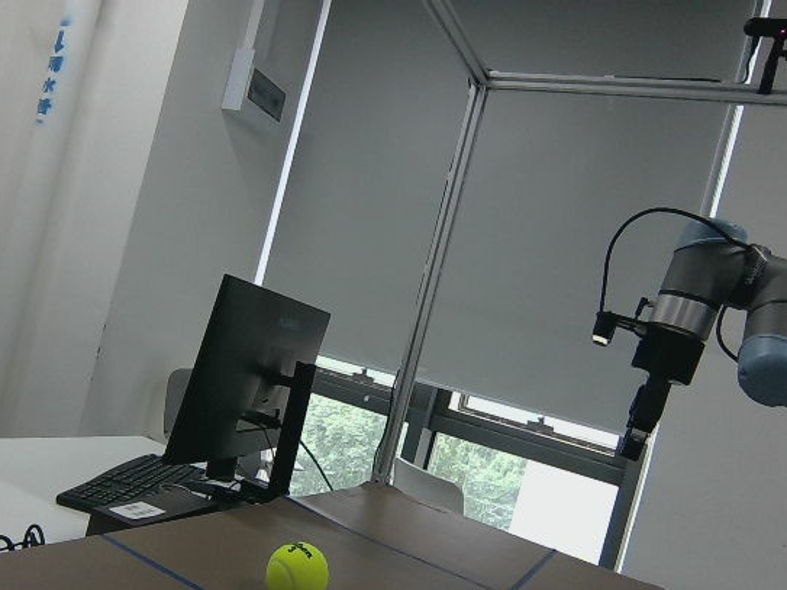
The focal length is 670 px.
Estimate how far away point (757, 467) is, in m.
2.197
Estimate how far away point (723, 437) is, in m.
2.254
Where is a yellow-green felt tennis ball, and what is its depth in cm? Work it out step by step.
Position in the image: (297, 568)
Edges: (267, 574), (328, 574)
Apparent size = 328 - 267 = 61 px
Actual size ≈ 6.5 cm
Depth = focal length * actual size / apparent size = 670 * 6.5 / 61 = 71.4 cm
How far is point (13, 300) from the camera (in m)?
2.455
